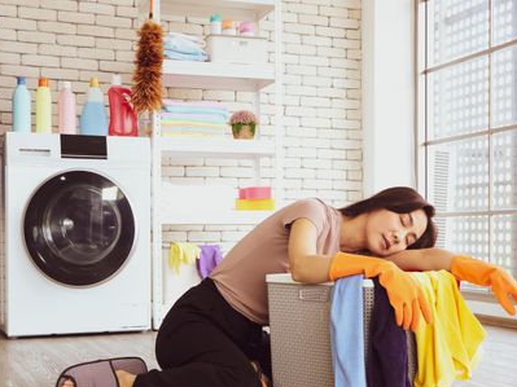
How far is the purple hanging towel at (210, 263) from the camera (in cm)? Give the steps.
Edge pixels: (204, 244), (204, 278)
True size ≈ 18.8 cm
Size in pixels = 278 − 244 = 34 px
Focal length ≈ 790 px
Distance from the camera = focal length × true size ÷ size in pixels = 790 × 18.8 ÷ 34 = 436.8 cm
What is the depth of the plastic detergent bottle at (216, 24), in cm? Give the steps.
Edge pixels: (215, 14), (215, 34)
True size ≈ 11.0 cm
Size in pixels = 34 − 14 = 20 px
Distance from the camera = focal length × true size ÷ size in pixels = 790 × 11.0 ÷ 20 = 434.5 cm
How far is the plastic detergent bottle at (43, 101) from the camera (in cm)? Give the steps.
Edge pixels: (43, 76), (44, 133)
True size ≈ 28.3 cm
Size in pixels = √((44 − 43)² + (133 − 76)²) = 57 px
Distance from the camera = focal length × true size ÷ size in pixels = 790 × 28.3 ÷ 57 = 392.2 cm
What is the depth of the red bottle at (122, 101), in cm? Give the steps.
Edge pixels: (119, 75), (120, 136)
True size ≈ 31.8 cm
Size in pixels = √((120 − 119)² + (136 − 75)²) = 61 px
Distance from the camera = focal length × true size ÷ size in pixels = 790 × 31.8 ÷ 61 = 411.8 cm
